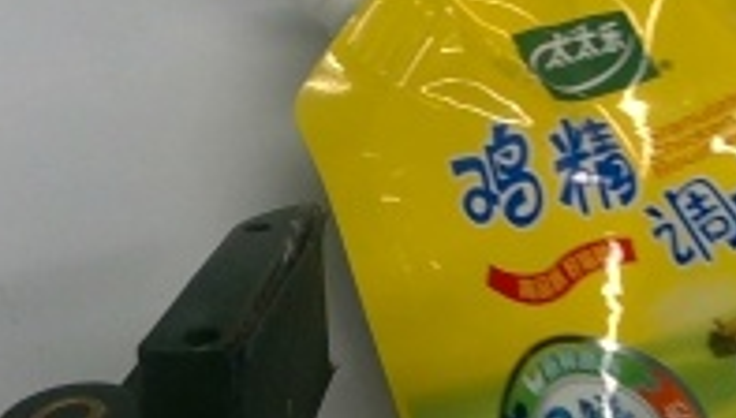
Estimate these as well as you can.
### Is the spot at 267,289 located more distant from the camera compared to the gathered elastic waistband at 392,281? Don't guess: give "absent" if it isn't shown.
absent

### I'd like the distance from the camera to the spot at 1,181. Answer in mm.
Maybe 156mm.

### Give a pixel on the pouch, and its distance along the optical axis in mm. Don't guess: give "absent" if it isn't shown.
636,315, 153mm

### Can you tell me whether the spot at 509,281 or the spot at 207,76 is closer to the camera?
The spot at 509,281, it seems.

